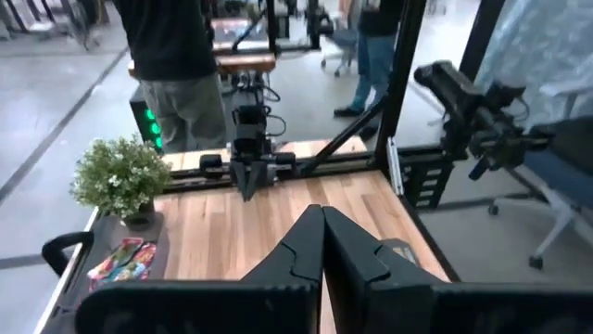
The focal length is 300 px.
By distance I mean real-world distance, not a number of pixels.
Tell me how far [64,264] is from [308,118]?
2.57 meters

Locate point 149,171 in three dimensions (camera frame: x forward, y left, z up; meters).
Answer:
(0.618, 0.308, -0.003)

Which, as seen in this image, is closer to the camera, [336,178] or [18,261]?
[336,178]

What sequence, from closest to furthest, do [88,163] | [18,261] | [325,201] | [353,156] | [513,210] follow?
1. [88,163]
2. [325,201]
3. [353,156]
4. [18,261]
5. [513,210]

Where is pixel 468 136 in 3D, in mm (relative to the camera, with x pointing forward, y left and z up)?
(880, -501, 97)

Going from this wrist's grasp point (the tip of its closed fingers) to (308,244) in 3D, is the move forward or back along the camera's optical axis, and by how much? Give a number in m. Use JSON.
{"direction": "back", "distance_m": 0.036}

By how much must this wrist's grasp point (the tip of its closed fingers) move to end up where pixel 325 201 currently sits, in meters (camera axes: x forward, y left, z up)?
(0.696, -0.062, -0.067)

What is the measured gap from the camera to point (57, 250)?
0.64 metres

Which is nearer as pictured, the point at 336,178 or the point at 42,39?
the point at 336,178

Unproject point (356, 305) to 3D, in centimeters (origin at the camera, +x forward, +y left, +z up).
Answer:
(6.6, -1.3, -3.0)

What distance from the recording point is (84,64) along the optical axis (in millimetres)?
4192

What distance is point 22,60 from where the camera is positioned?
166.36 inches

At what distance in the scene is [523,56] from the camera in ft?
8.03

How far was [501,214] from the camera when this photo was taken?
6.649 ft

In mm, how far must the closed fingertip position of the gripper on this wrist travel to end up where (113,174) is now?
614

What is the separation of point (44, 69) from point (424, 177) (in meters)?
5.11

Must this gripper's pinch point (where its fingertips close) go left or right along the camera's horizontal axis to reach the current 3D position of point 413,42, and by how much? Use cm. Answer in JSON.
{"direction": "right", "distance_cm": 25.0}

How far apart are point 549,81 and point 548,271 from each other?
145.9 centimetres

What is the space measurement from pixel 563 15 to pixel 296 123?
7.122 feet

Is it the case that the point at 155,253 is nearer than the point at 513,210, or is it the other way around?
the point at 155,253

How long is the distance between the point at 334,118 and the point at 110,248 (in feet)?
8.63

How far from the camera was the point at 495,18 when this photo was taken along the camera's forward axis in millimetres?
2544

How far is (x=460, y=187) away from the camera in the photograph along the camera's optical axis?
2246 mm

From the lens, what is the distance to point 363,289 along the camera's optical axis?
6.1cm

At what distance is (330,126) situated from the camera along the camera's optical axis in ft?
9.56

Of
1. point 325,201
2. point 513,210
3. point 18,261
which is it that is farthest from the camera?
point 513,210

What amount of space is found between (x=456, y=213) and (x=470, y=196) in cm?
25.7
